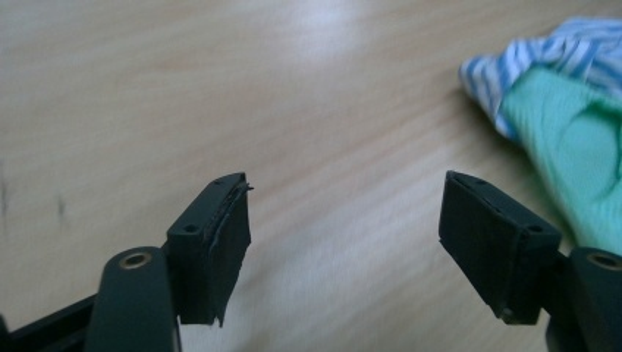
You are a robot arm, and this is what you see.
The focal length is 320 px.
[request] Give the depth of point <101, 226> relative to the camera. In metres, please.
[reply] 0.138 metres.
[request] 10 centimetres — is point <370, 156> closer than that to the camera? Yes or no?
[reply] No.
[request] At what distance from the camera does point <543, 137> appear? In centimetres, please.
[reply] 15.2 centimetres.
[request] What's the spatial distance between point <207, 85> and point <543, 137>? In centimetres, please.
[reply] 17.6 centimetres.
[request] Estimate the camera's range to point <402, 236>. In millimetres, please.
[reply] 141 millimetres.
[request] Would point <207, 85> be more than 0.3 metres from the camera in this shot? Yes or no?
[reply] No.
